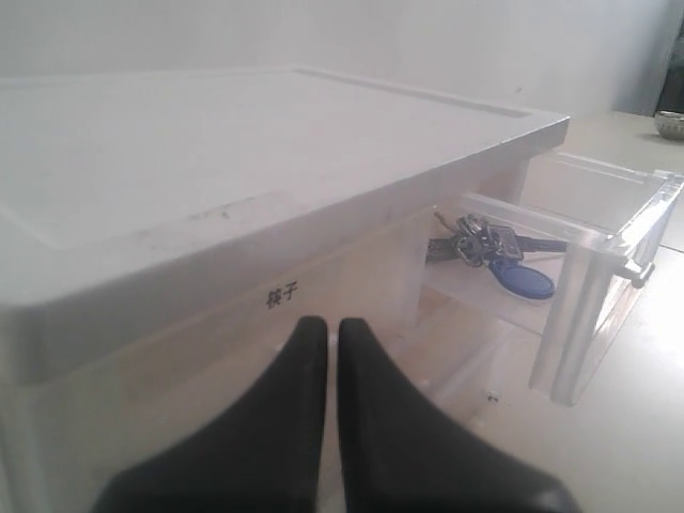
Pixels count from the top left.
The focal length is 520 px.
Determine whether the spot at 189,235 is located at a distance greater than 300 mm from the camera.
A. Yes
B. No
B

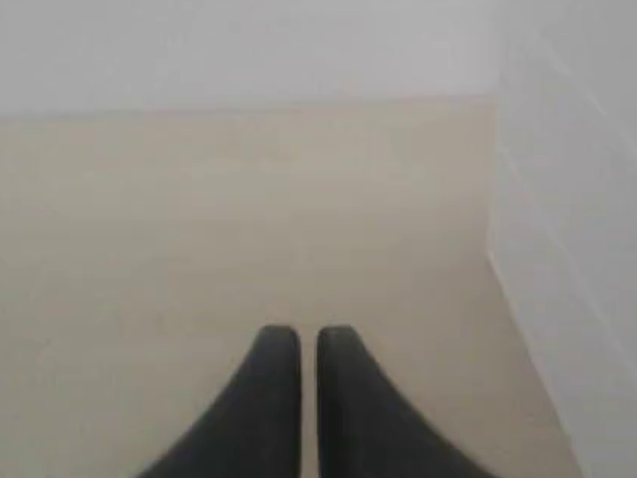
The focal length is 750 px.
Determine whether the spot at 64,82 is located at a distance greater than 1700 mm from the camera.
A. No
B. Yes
A

